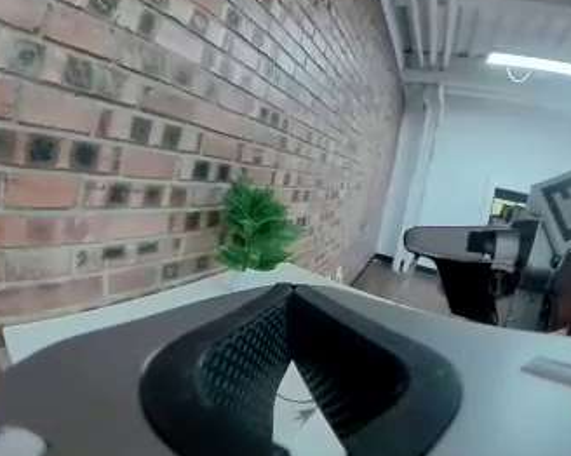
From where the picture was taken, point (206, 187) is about 601mm away.
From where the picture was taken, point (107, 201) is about 407mm away.
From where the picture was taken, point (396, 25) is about 1727mm away.
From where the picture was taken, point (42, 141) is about 282mm away.
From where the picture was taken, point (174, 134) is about 475mm away.
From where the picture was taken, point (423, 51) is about 2156mm away.
